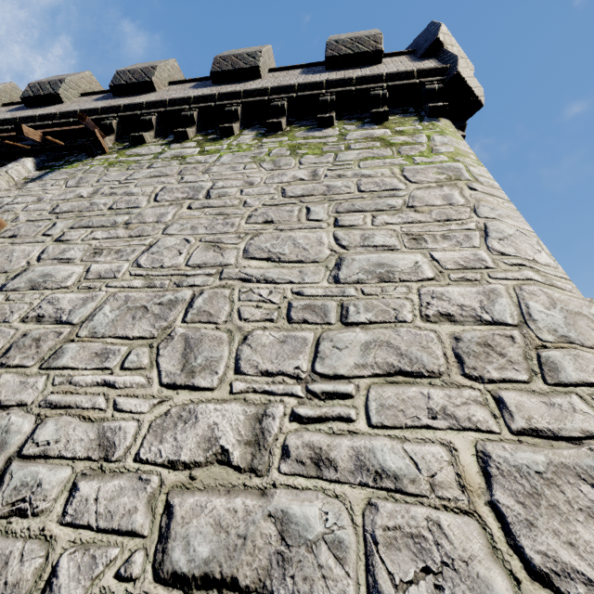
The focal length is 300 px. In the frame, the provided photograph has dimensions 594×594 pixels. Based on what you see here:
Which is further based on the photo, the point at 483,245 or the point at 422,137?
the point at 422,137

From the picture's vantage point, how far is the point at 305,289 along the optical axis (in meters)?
2.57

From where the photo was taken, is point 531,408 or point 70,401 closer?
point 531,408

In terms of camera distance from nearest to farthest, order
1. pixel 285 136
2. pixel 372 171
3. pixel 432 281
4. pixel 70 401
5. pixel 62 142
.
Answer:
pixel 70 401
pixel 432 281
pixel 372 171
pixel 285 136
pixel 62 142

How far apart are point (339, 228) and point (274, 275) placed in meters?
0.94

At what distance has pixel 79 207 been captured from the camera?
4.39m

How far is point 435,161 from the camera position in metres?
4.07

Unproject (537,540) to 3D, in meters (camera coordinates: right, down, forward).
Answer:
(1.04, 1.05, 1.28)

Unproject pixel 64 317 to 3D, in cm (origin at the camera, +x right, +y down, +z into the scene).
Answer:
(-210, 19, 268)

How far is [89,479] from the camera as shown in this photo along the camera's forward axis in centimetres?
168

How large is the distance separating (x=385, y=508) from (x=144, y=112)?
27.6ft

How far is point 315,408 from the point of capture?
181 cm

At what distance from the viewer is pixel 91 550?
56.8 inches

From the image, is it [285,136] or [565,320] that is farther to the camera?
[285,136]

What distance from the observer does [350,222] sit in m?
3.24

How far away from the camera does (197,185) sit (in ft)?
14.6

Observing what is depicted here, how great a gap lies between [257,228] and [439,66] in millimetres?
5539

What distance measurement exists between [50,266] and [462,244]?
433 centimetres

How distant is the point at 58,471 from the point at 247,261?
2046mm

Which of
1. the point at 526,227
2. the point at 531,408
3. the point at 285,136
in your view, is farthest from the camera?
the point at 285,136

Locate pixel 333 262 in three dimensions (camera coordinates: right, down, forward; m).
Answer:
(0.34, -0.33, 2.79)

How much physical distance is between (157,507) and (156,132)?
294 inches

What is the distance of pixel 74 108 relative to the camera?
7852 millimetres
